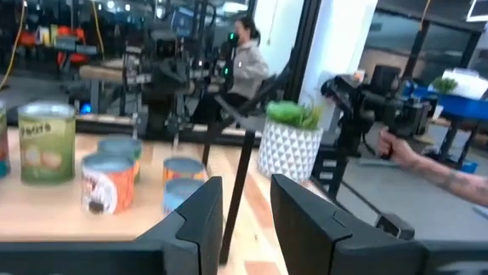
The side of the gripper that the yellow label at [33, 128] is on is the left.
Measured along the approach axis, the fingertips are short of the yellow label at [33, 128] by 23 centimeters.
